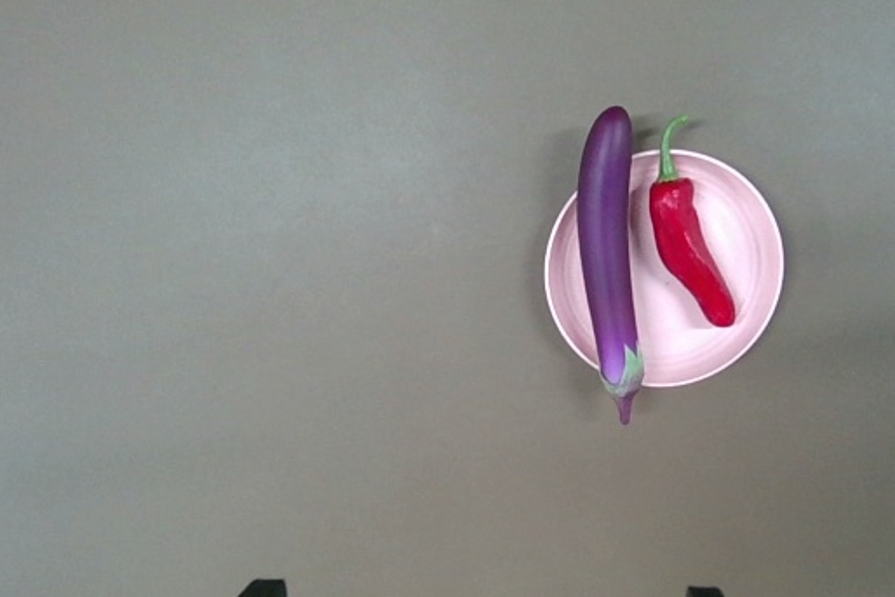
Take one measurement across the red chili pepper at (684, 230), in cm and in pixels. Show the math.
True size ~ 14.9 cm
Opposite edges: (662, 140), (705, 316)
Size in pixels = sqrt((705 - 662)**2 + (316 - 140)**2) = 181 px
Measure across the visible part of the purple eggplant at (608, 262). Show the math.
True size ~ 23.1 cm
Opposite edges: (601, 114), (616, 401)
Size in pixels = sqrt((616 - 601)**2 + (401 - 114)**2) = 287 px
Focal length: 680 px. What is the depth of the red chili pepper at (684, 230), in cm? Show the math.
Depth = focal length * true size / size in pixels = 680 * 14.9 / 181 = 56.0 cm
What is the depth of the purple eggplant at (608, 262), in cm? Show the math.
Depth = focal length * true size / size in pixels = 680 * 23.1 / 287 = 54.7 cm
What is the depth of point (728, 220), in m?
0.567
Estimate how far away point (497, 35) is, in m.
0.552
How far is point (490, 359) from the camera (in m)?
0.623
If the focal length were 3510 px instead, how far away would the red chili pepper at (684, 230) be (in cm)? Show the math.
Depth = focal length * true size / size in pixels = 3510 * 14.9 / 181 = 288.9 cm
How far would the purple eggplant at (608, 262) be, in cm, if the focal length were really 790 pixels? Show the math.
Depth = focal length * true size / size in pixels = 790 * 23.1 / 287 = 63.6 cm
